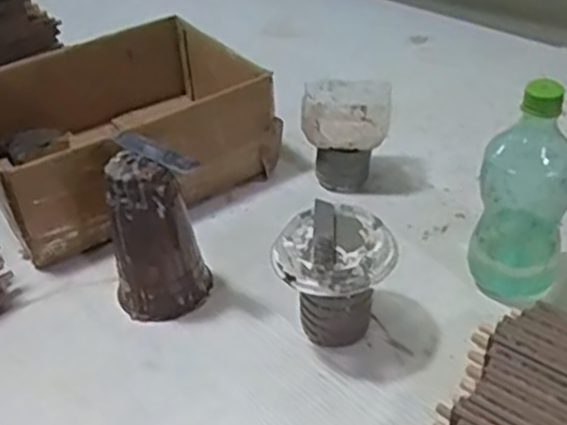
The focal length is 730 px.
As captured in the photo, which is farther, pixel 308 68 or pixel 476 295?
pixel 308 68

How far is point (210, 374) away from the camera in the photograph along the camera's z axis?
659 millimetres

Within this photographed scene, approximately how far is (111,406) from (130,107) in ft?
1.62

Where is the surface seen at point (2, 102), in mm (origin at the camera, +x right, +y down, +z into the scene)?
(-346, -136, 888)

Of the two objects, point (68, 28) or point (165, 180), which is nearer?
point (165, 180)

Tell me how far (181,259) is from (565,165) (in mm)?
349

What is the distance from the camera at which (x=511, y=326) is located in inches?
24.04

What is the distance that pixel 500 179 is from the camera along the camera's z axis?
0.66 meters

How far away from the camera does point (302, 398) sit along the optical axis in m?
0.62

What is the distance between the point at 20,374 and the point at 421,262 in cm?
40.9

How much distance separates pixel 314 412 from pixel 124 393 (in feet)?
0.56

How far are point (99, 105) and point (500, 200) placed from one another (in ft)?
1.85

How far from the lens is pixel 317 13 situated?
1.22 m

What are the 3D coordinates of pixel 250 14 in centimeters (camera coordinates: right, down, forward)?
(-5.6, -33.5, 124.2)

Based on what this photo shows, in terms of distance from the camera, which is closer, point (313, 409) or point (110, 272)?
point (313, 409)

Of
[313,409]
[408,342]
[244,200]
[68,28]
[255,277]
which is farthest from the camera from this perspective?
[68,28]

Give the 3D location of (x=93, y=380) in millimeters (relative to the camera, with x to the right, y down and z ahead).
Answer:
(-172, 152, 660)

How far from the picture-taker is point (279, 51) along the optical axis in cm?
118.7

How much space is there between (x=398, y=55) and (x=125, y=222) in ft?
2.13

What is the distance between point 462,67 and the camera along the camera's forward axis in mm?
1053

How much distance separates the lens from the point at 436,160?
3.013ft

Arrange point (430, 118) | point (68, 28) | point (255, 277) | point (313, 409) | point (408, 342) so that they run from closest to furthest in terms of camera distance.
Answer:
1. point (313, 409)
2. point (408, 342)
3. point (255, 277)
4. point (430, 118)
5. point (68, 28)

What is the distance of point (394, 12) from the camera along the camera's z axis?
1173 millimetres
